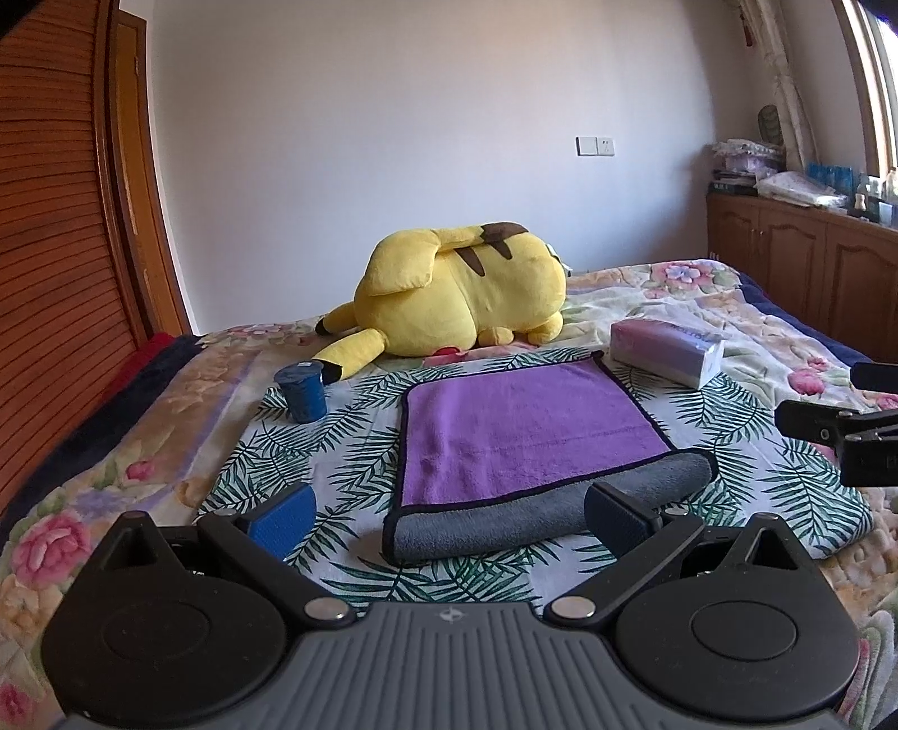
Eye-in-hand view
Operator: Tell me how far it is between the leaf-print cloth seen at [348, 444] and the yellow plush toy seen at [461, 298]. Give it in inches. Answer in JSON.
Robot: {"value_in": 13.6}
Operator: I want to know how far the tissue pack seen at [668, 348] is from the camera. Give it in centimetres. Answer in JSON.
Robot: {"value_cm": 50.5}
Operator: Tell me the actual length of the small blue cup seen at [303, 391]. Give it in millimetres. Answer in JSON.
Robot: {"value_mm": 81}
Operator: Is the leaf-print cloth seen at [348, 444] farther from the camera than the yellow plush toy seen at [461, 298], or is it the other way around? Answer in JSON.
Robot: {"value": "yellow plush toy"}
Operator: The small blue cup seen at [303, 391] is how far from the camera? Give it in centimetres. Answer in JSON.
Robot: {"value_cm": 50.8}
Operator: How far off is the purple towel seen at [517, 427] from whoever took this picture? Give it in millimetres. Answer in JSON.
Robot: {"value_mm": 462}
